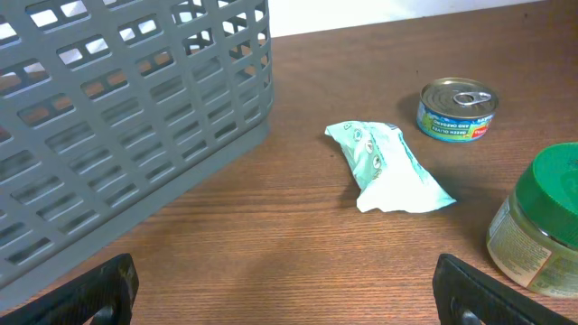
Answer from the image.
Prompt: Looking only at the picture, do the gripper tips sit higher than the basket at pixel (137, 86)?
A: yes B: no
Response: B

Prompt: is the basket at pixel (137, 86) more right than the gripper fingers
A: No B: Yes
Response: A

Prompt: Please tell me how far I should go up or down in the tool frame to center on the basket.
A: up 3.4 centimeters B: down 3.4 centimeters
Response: A

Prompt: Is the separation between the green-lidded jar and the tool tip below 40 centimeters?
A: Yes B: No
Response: A

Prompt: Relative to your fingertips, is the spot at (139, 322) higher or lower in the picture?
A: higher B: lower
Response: B

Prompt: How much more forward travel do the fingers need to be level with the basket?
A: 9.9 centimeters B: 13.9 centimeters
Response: B

